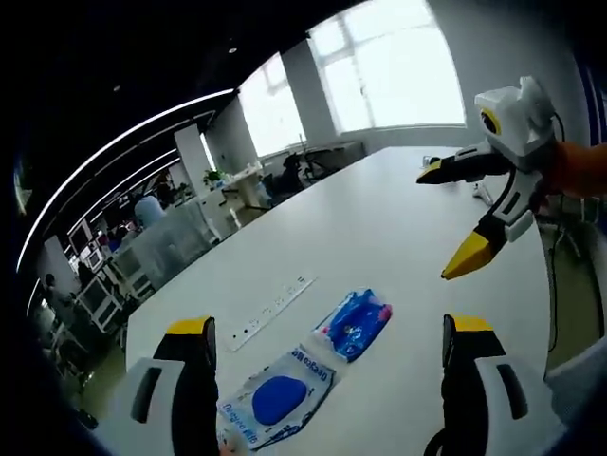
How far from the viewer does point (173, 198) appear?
4313mm

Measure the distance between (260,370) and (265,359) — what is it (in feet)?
0.086

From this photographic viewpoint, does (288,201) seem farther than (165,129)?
No

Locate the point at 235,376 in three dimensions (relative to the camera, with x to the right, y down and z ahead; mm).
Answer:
(-177, 290, 305)

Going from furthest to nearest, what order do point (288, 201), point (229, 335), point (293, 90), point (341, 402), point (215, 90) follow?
point (215, 90) → point (293, 90) → point (288, 201) → point (229, 335) → point (341, 402)

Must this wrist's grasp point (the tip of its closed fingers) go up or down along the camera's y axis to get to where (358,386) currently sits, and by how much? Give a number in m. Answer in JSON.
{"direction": "down", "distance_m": 0.193}

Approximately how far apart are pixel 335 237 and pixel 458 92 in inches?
78.17

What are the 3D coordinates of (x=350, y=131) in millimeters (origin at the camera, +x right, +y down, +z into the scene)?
(368, -1351, 2391)

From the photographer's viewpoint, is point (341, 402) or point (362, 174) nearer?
point (341, 402)

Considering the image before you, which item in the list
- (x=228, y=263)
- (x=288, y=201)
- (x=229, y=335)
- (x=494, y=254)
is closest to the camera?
(x=494, y=254)

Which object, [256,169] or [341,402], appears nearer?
[341,402]

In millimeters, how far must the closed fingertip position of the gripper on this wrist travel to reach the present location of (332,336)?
225

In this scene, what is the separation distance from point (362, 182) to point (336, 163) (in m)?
1.534

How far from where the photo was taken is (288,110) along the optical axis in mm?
2914

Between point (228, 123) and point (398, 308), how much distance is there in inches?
218.48

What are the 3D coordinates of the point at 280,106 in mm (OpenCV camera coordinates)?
(-743, -2236, 2971)

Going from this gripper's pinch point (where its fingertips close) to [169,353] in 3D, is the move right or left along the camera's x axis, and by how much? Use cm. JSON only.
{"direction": "left", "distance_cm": 6.3}

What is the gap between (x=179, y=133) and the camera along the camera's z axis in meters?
3.815

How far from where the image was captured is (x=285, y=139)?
10.959ft

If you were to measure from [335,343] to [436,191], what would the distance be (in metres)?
0.716

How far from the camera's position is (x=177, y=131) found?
147.85 inches

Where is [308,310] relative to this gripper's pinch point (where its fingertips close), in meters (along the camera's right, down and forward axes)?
(-0.028, 0.118, 0.301)

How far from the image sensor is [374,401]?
220mm

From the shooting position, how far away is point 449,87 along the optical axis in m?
1.287

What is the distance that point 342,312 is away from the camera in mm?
374

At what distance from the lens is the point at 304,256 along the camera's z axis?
611 mm

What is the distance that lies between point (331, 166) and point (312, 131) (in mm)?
721
